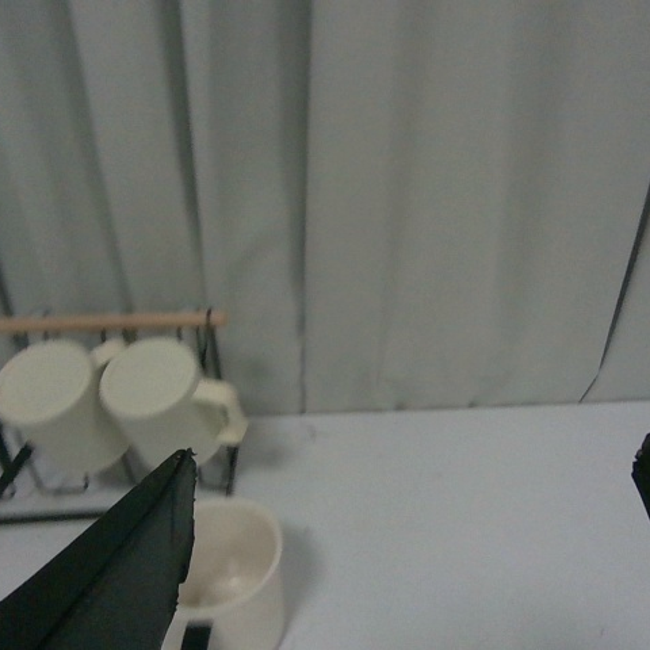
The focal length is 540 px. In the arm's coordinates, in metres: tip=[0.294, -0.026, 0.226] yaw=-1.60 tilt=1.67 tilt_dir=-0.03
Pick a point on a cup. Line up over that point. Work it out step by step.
Cup: at (240, 568)
Where the gripper would land: below the image
Error right in the image ≈ -0.101 m
Error up in the image ≈ 0.241 m
Image right, in the arm's axes = (cos(yaw), sin(yaw)) = (cos(-1.60), sin(-1.60)) = (-0.029, -1.000)
Image up, in the arm's axes = (-sin(yaw), cos(yaw)) = (1.000, -0.029)
Move = error right × image right + error up × image up = -0.101 × (-0.029, -1.000) + 0.241 × (1.000, -0.029) = (0.244, 0.094) m
Goal = tip + move = (0.294, -0.026) + (0.244, 0.094) = (0.538, 0.068) m
Distance to move = √(0.244² + 0.094²) = 0.261 m
Lined up already (within 0.02 m)? 0.261 ≥ 0.02, so no
